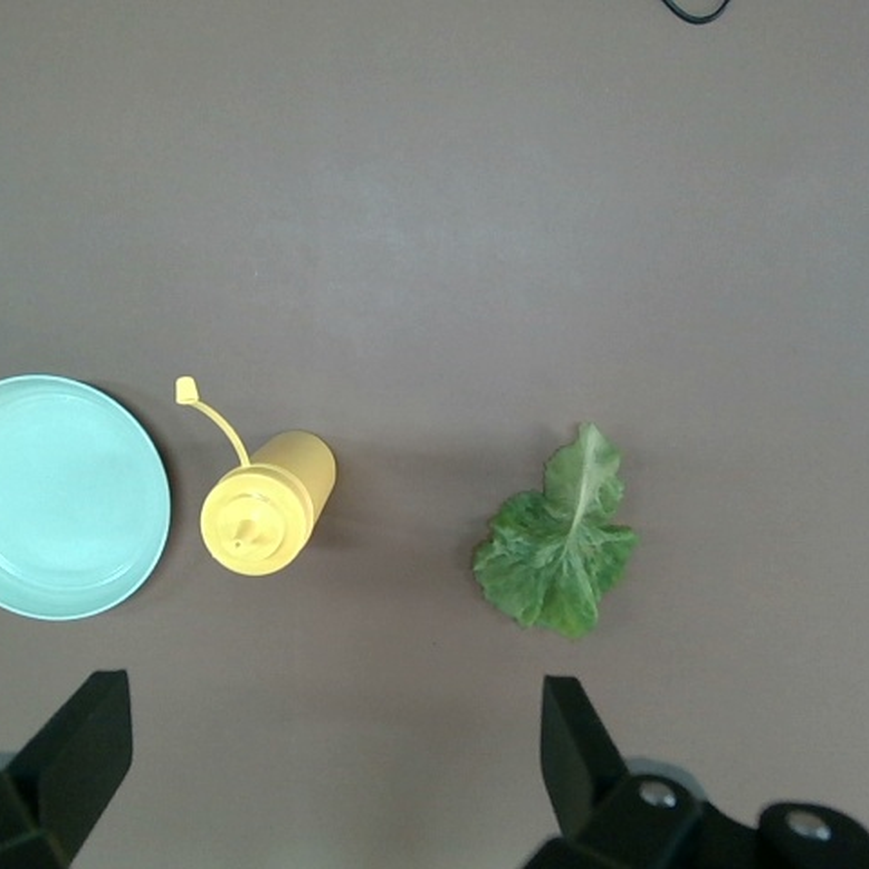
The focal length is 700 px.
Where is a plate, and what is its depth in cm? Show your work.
Location: (46, 484)
Edge pixels: (47, 375), (47, 618)
Span in the image = 618 − 375 = 243 px
Real span ≈ 19.7 cm
Distance from the camera = focal length × real span ÷ span in the image = 700 × 19.7 ÷ 243 = 56.7 cm
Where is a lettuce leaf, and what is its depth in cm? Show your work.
Location: (553, 556)
Edge pixels: (517, 620), (611, 445)
Span in the image = √((611 − 517)² + (620 − 445)²) = 199 px
Real span ≈ 15.8 cm
Distance from the camera = focal length × real span ÷ span in the image = 700 × 15.8 ÷ 199 = 55.6 cm
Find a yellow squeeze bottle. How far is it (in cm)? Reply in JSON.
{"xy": [259, 515], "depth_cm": 39.0}
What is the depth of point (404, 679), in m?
0.587
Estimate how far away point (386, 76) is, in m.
0.516
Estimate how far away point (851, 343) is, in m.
0.531
